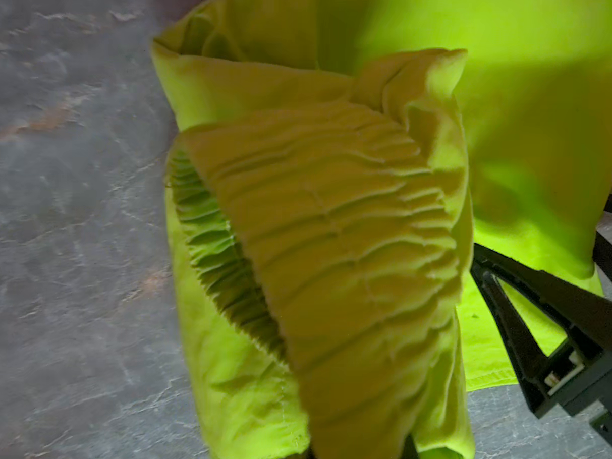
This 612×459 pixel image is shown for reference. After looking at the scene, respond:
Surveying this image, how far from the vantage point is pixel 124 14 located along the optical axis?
18.4 centimetres

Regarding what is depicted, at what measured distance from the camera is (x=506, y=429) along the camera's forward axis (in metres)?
0.297

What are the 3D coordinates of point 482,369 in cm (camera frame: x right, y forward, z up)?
(14.0, 25.9, -10.3)

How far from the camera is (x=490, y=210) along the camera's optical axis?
0.199 meters

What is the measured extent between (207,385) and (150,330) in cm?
11.2

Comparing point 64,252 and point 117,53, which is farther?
point 64,252

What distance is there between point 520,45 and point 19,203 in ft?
0.985

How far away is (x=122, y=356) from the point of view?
0.837ft

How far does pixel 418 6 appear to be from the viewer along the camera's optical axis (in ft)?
0.543

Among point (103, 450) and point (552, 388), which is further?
point (103, 450)

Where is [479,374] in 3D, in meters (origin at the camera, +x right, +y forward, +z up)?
(0.139, 0.261, -0.107)

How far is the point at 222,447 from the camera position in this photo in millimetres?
155

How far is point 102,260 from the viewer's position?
0.758 feet

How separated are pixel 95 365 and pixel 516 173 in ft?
0.978

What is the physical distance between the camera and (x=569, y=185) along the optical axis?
0.188 m

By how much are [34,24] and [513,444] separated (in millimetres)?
448

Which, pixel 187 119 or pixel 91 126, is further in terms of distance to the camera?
pixel 91 126
